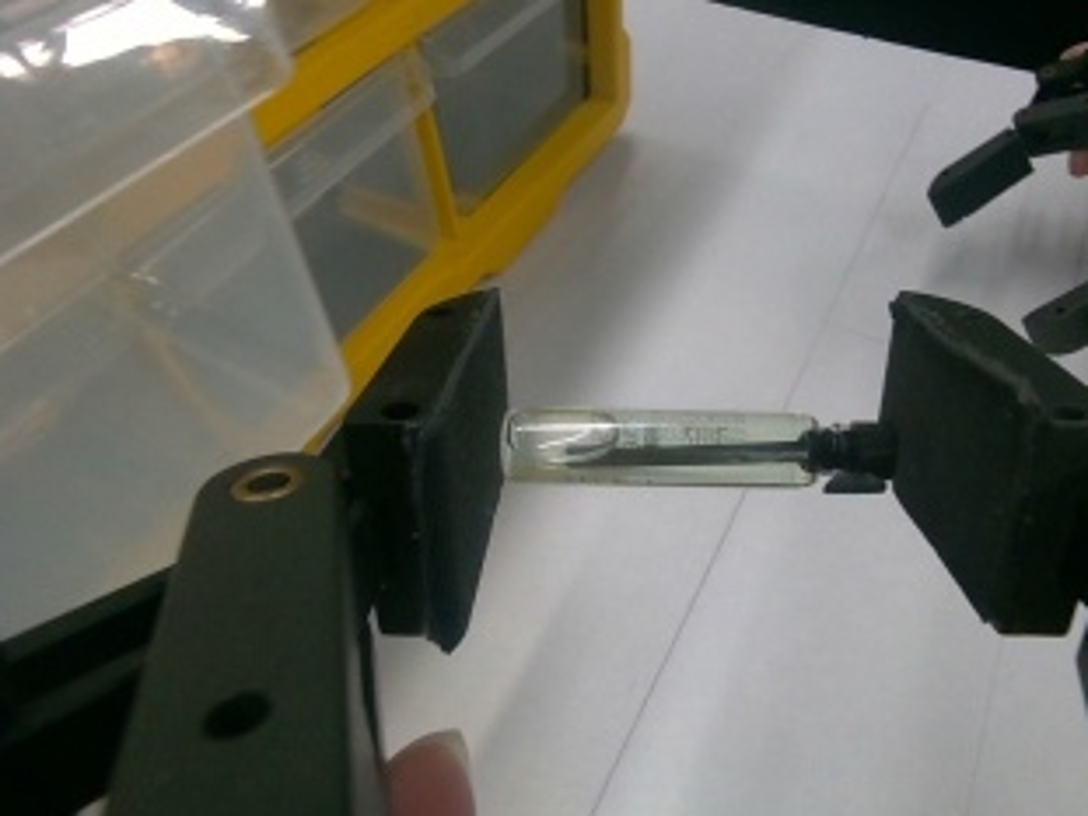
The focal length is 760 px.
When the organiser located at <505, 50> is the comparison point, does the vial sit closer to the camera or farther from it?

closer

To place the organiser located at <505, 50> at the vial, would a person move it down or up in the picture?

down

